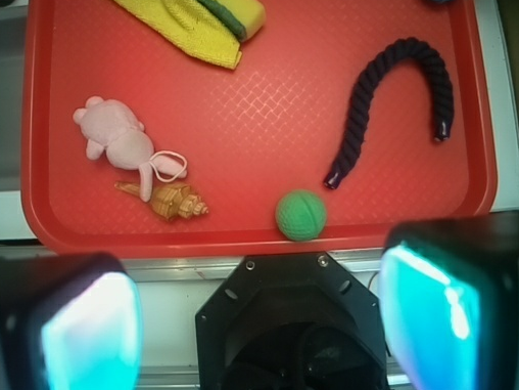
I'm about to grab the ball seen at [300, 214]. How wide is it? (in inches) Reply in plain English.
Looks like 1.6 inches.
